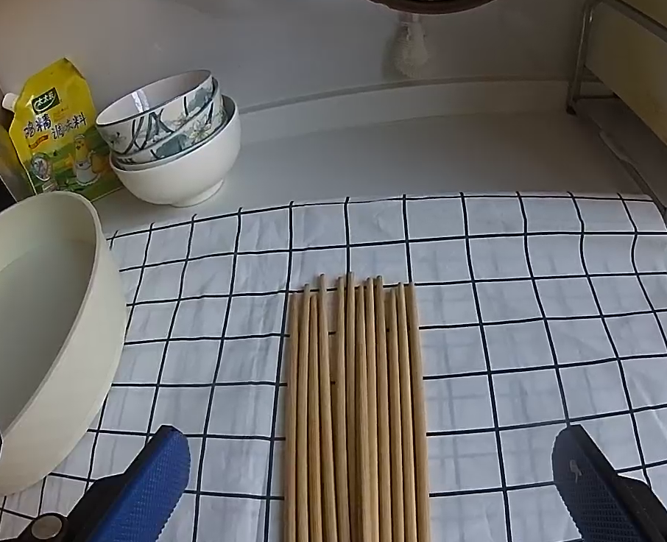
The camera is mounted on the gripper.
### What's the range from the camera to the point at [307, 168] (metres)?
0.456

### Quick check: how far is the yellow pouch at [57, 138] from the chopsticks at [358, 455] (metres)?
0.480

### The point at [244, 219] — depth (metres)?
0.387

